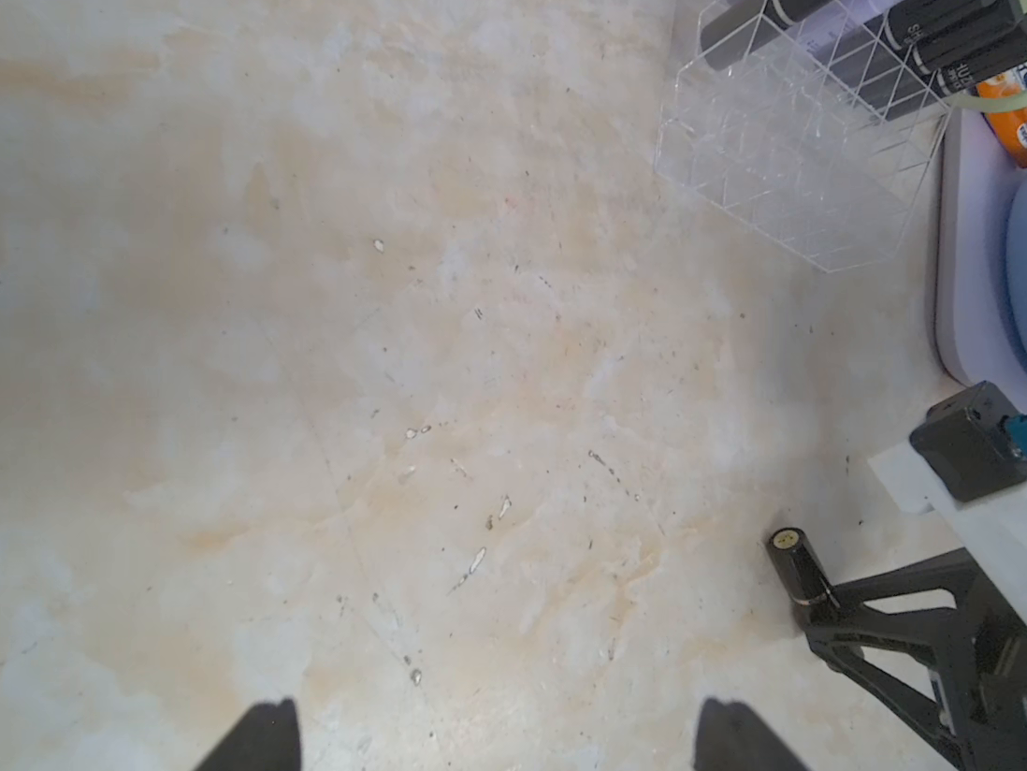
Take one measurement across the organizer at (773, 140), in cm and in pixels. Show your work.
Real size ≈ 11.9 cm
Opposite edges: (666, 178), (884, 47)
Apparent size = √((884 - 666)² + (178 - 47)²) = 254 px
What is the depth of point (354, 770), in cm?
20.2
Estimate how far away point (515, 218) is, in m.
0.254
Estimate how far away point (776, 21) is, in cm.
26.9
